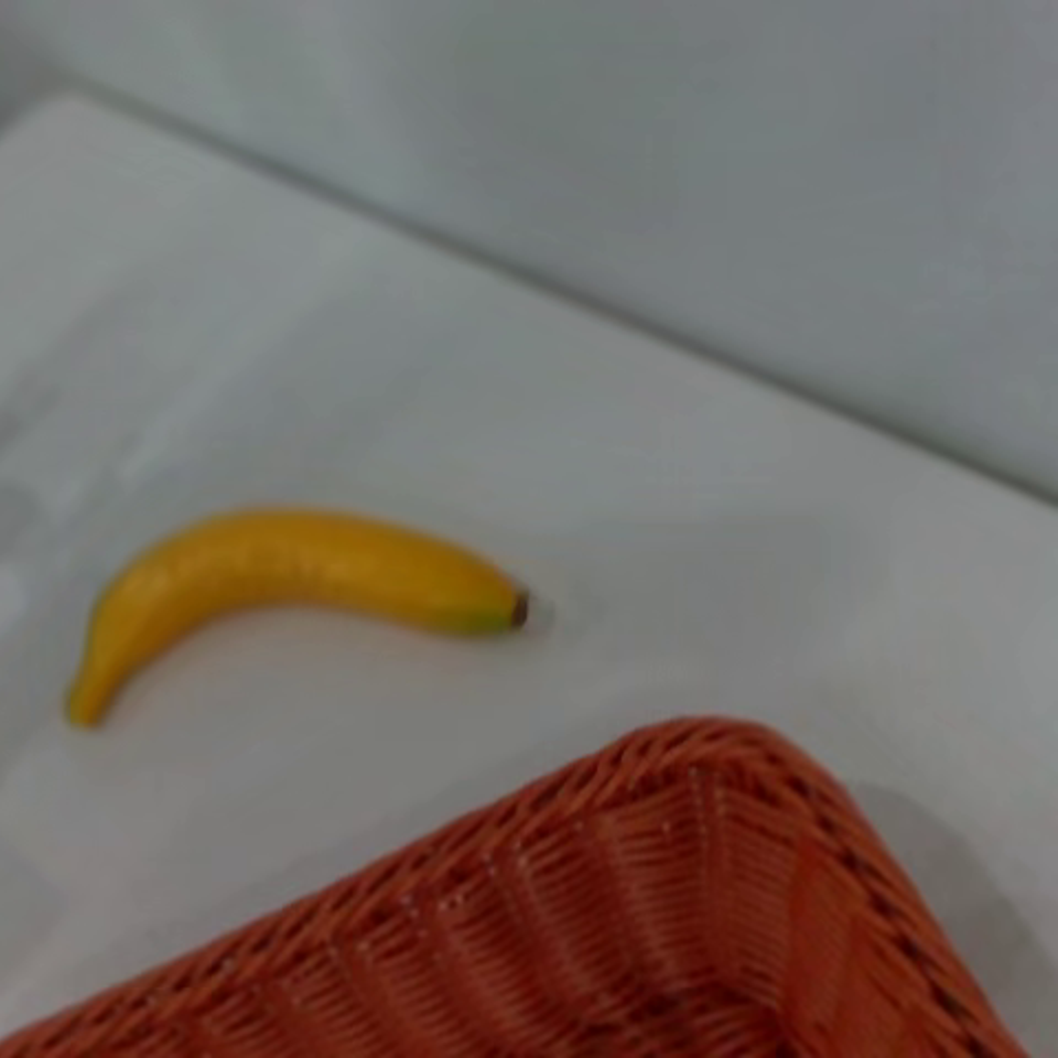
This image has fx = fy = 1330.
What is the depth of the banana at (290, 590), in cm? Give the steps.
Actual span ≈ 15.4 cm
Edges: (87, 635), (472, 551)
Apparent span = sqrt((472 - 87)^2 + (635 - 551)^2) = 394 px
Depth = focal length * actual span / apparent span = 1330 * 15.4 / 394 = 52.0 cm
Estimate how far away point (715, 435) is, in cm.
51.2
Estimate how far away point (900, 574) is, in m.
0.45
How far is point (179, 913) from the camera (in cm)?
46.1
